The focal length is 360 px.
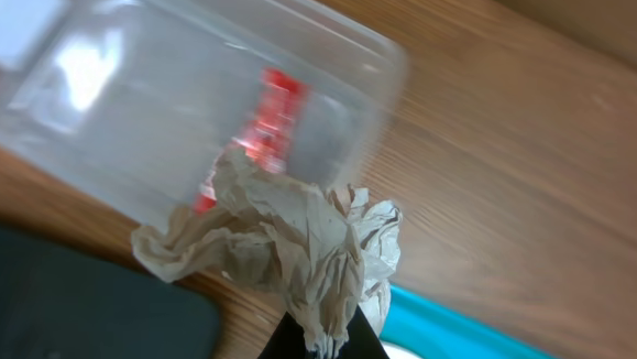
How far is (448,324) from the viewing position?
1.003 feet

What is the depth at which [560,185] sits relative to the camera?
33.7cm

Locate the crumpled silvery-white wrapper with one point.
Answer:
[293,238]

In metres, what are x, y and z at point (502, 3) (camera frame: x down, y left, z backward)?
(-0.185, -0.194, -0.370)

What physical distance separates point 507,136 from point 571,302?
0.532 feet

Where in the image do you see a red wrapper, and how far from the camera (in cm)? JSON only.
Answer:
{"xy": [267, 128], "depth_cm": 31.1}

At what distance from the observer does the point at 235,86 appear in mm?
347

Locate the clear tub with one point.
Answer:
(139,79)

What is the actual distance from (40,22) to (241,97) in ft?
0.700

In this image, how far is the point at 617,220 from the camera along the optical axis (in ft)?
1.088

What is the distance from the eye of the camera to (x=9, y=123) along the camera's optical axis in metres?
0.340

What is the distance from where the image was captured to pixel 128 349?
30.1cm

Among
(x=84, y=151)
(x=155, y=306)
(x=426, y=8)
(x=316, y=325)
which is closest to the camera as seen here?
(x=316, y=325)

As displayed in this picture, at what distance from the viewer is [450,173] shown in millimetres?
337

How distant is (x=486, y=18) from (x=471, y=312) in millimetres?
294

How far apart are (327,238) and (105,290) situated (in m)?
0.297

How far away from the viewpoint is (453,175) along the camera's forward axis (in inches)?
13.27

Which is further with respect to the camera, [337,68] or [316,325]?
[337,68]

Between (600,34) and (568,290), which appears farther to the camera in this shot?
(600,34)

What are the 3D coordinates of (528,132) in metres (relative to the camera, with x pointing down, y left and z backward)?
(-0.046, -0.207, -0.346)
